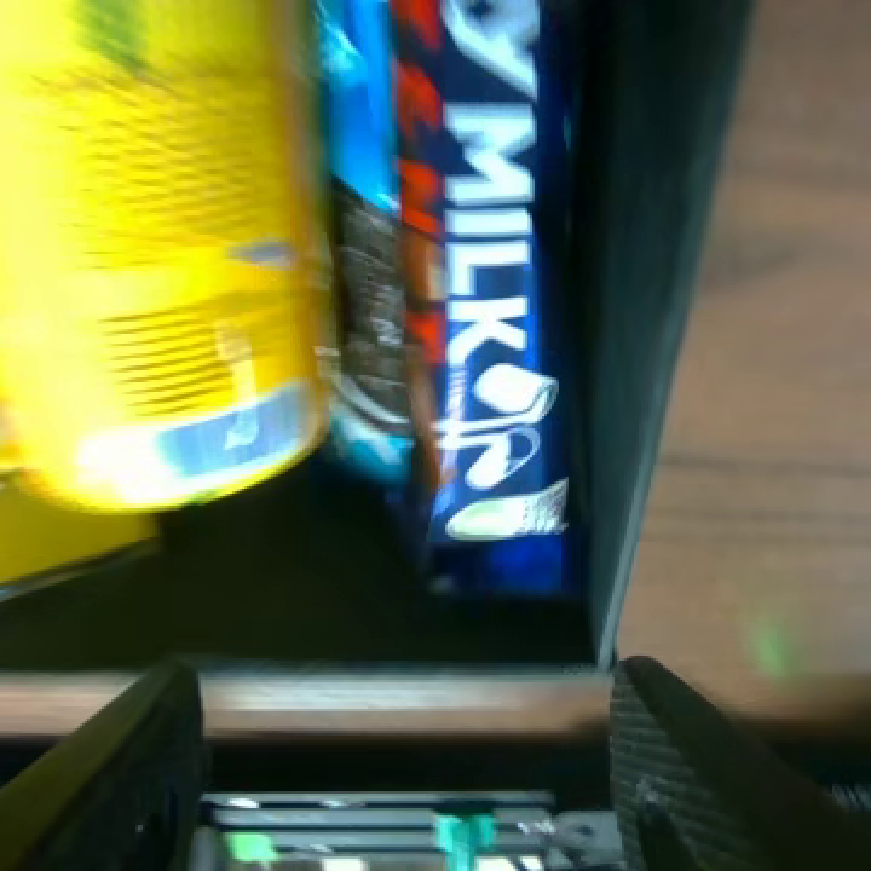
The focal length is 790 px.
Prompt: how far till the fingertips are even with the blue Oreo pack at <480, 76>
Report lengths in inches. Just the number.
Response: 1.5

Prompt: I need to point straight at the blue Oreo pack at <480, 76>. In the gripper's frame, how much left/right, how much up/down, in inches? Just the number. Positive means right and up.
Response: (0.4, 2.8)

